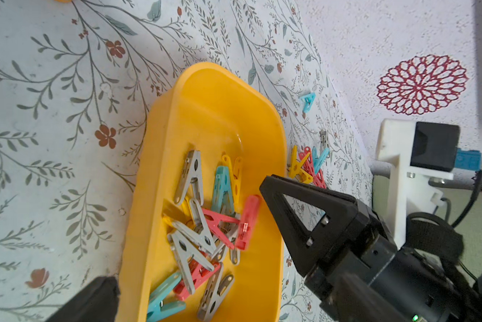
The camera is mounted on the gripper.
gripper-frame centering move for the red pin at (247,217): 1.8 centimeters to the right; 9.3 centimeters down.
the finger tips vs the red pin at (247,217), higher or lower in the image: Lower.
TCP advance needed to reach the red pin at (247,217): 14.4 centimeters.
